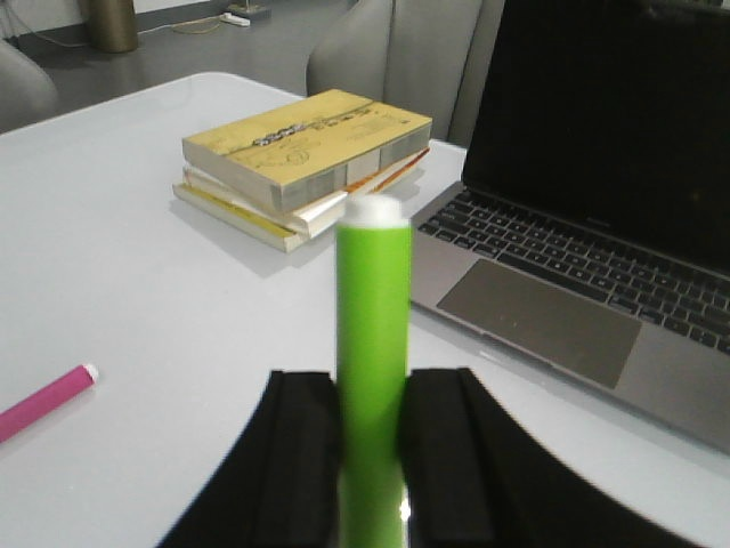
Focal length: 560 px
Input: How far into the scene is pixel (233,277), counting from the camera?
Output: The depth at pixel (233,277) is 47.1cm.
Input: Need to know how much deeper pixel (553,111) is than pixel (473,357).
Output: With pixel (473,357) set to zero depth, pixel (553,111) sits at 12.9cm.
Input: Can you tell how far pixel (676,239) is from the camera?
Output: The range from the camera to pixel (676,239) is 51.7cm.
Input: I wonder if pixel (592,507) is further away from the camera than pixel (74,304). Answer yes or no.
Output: No.
